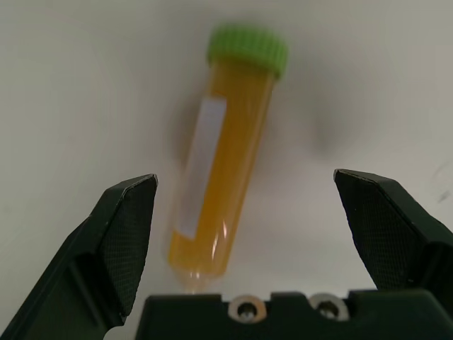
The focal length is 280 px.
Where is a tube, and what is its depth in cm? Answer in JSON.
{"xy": [227, 162], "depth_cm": 11.6}
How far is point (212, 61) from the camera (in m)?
0.118
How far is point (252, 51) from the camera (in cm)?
10.9
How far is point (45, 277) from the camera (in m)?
0.056
